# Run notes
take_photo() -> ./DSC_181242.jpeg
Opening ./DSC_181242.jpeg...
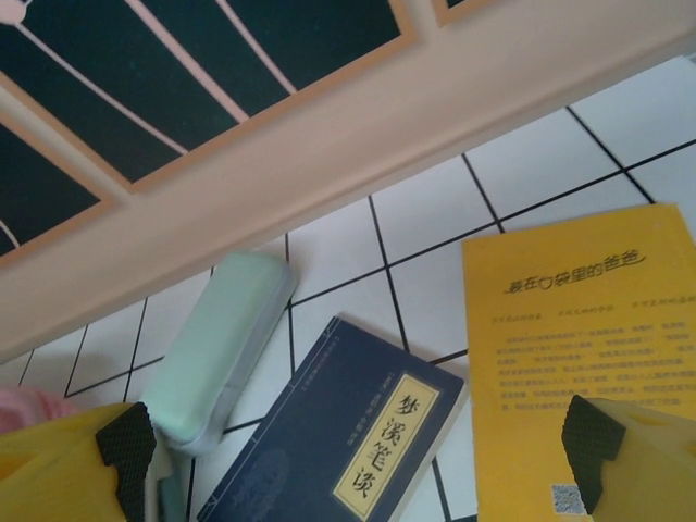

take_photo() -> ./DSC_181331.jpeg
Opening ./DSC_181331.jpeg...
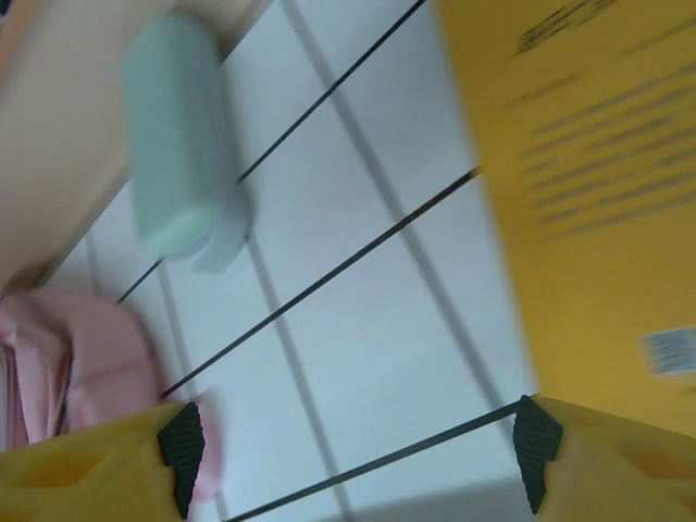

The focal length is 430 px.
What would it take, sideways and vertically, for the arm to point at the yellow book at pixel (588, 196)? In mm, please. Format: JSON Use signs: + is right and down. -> {"right_mm": 87, "down_mm": -25}
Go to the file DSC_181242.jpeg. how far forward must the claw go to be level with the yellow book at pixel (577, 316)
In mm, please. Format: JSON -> {"value_mm": 159}
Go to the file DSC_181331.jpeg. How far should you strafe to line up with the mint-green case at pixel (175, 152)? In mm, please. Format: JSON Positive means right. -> {"right_mm": -111}
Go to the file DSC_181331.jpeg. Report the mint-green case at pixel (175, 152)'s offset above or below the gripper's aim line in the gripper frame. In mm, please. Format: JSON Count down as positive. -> {"down_mm": -16}
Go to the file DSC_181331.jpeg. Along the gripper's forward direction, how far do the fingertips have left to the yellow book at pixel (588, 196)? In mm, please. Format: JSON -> {"value_mm": 86}
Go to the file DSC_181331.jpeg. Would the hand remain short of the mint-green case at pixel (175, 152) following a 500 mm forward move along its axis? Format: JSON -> {"value": false}
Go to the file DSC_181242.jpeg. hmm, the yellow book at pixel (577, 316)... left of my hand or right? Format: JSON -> {"value": "right"}
